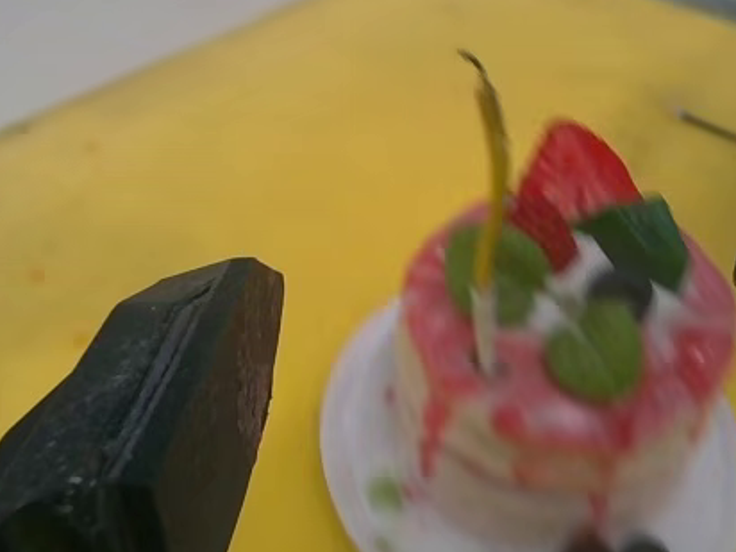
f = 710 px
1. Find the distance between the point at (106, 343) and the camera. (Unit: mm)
The depth is 73 millimeters.
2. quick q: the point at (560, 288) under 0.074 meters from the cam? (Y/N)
N
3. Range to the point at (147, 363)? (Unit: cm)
I'd say 6.9 centimeters.
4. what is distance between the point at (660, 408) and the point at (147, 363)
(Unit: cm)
Approximately 11.4 centimeters.
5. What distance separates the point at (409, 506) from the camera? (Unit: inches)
It's 7.2 inches away.
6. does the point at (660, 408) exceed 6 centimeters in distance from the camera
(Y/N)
Y
